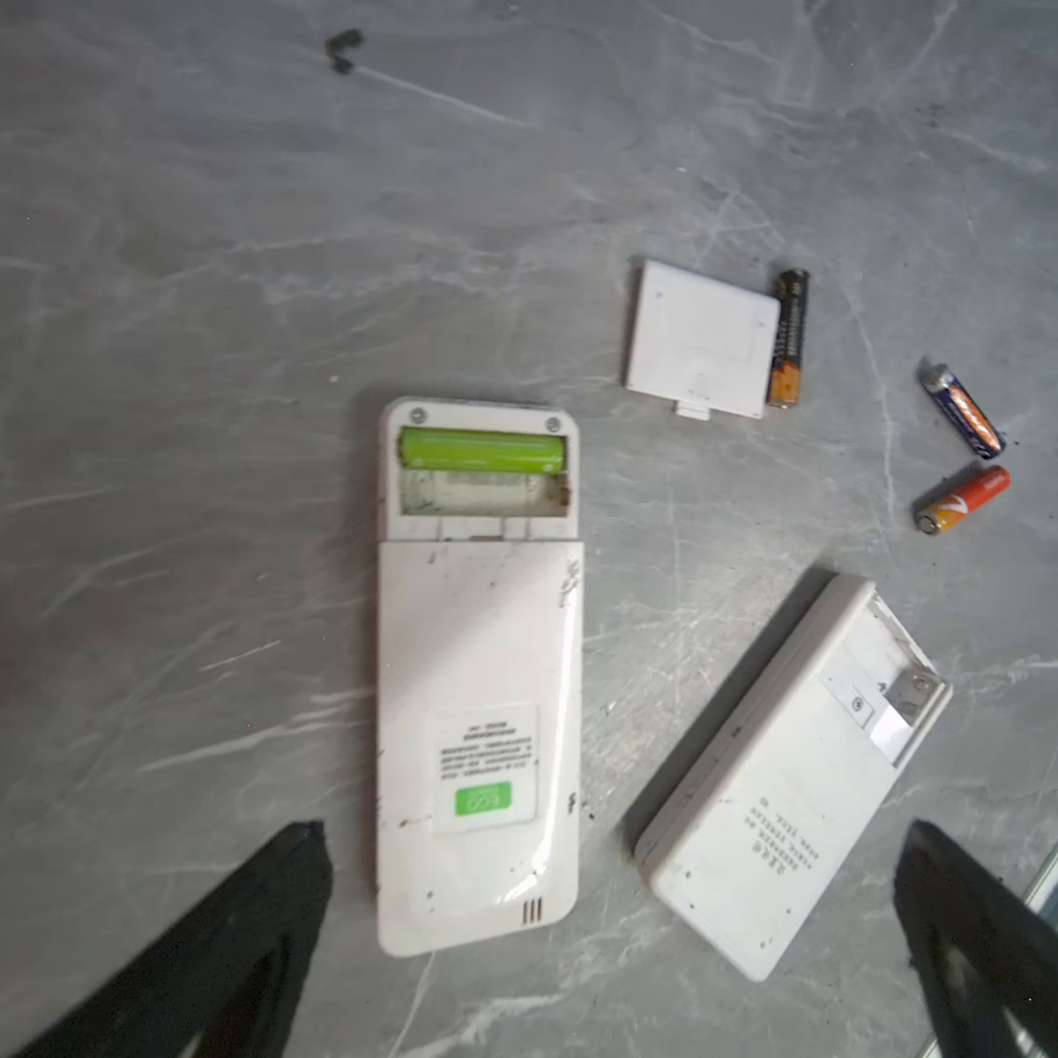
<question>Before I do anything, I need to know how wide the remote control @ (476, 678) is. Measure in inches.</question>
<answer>The remote control @ (476, 678): about 2.2 inches.</answer>
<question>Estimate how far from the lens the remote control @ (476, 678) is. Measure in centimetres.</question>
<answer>Looks like 16.2 centimetres.</answer>
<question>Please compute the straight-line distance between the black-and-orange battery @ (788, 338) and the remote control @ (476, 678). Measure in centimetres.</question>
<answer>About 14.3 centimetres apart.</answer>
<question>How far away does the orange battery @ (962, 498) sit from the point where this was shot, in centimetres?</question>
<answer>About 23.1 centimetres.</answer>
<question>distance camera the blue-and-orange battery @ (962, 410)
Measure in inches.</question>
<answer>Somewhere near 9.0 inches.</answer>
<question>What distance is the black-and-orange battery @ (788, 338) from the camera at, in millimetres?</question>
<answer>Estimated at 200 millimetres.</answer>
